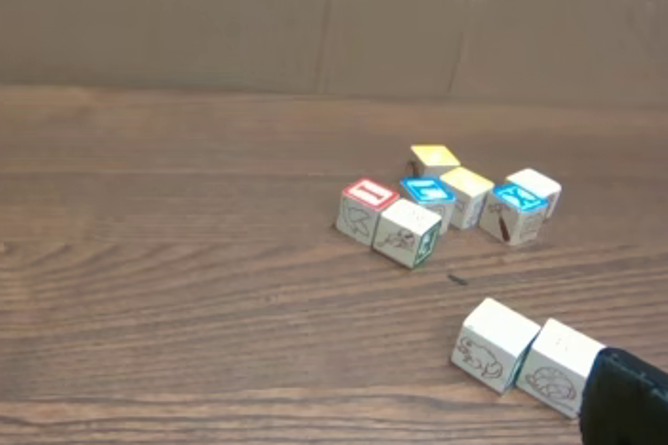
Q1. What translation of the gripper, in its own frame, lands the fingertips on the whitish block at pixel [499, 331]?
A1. Using the gripper's own axes, the move from the fingertips to the whitish block at pixel [499, 331] is 5.0 in to the right, 5.7 in down and 6.9 in forward.

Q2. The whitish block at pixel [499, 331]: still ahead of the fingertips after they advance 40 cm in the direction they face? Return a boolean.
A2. False

